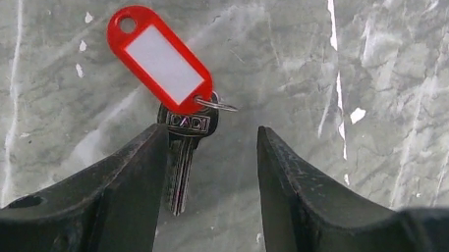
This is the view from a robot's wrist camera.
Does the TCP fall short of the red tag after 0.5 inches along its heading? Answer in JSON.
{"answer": true}
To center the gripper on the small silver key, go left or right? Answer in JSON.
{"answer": "left"}
